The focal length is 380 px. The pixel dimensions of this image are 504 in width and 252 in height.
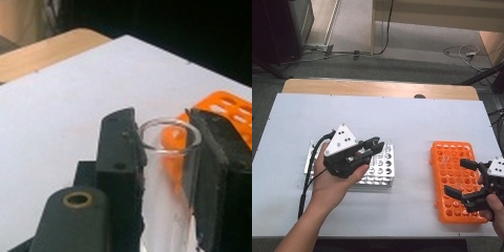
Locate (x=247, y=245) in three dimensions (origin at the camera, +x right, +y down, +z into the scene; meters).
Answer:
(0.026, 0.026, 0.081)

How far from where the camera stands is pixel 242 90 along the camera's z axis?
0.53 meters

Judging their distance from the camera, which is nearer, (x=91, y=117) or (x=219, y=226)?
(x=219, y=226)

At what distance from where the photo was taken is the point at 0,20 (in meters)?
2.04

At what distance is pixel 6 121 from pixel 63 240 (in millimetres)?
382

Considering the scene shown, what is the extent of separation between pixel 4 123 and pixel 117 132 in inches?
13.87

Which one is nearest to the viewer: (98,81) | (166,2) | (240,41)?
(98,81)

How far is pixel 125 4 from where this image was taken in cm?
146.9

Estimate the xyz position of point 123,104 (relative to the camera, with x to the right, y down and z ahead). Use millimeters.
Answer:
(-3, -27, 475)

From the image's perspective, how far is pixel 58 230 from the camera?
6.4 centimetres

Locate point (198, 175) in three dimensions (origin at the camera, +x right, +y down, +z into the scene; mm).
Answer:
(17, 12, 91)

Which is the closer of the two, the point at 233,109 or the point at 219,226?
the point at 219,226

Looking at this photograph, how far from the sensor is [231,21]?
46.19 inches

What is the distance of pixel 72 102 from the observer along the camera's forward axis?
0.47m

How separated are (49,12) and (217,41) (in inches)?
34.27

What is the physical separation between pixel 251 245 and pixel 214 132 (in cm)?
2.7

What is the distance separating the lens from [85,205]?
71mm

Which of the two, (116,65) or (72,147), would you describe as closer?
(72,147)

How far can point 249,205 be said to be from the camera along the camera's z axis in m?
0.08

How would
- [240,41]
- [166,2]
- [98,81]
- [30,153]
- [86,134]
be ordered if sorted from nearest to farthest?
[30,153] → [86,134] → [98,81] → [240,41] → [166,2]

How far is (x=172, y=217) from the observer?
0.09m

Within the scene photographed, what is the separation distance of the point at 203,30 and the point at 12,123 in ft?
3.17

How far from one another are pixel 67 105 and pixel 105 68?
4.29 inches
